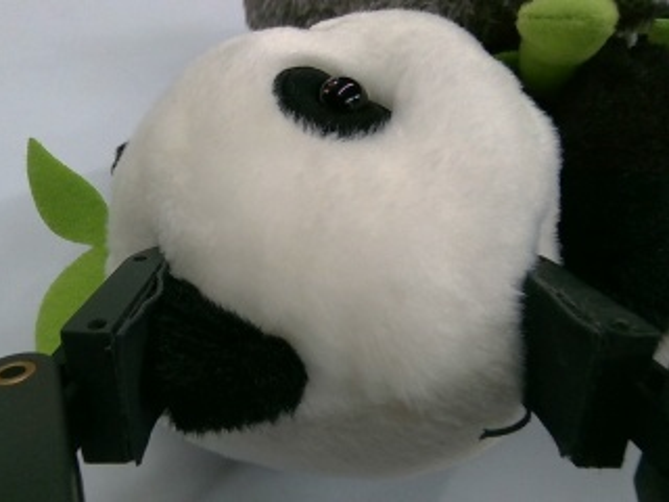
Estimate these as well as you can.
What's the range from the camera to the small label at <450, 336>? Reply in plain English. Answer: This image doesn't seem to have a small label in it.
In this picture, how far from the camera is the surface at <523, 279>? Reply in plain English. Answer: Depth: 0.080 m.
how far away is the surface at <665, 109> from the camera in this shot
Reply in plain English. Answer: I'd estimate 0.117 m.
